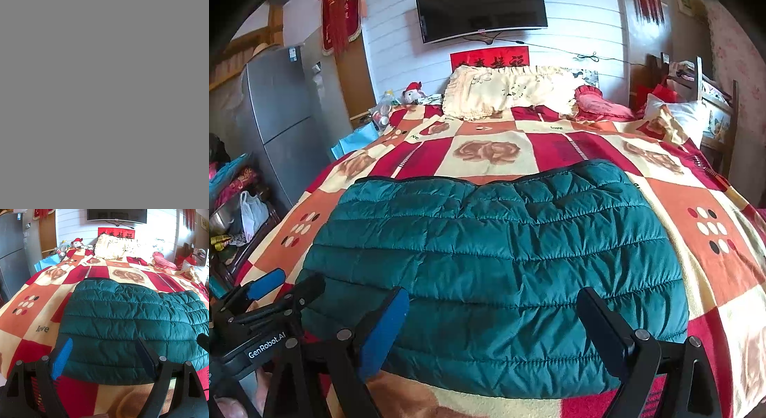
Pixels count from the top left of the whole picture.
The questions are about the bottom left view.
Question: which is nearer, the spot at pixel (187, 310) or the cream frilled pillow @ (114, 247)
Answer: The spot at pixel (187, 310)

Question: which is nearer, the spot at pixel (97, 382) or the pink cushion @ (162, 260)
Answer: The spot at pixel (97, 382)

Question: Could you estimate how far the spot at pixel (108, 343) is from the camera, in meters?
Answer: 0.156 m

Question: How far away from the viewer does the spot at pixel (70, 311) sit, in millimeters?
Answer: 204 mm

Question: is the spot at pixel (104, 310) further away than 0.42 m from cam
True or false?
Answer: False

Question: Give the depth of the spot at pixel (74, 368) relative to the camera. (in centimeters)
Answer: 14.2 cm

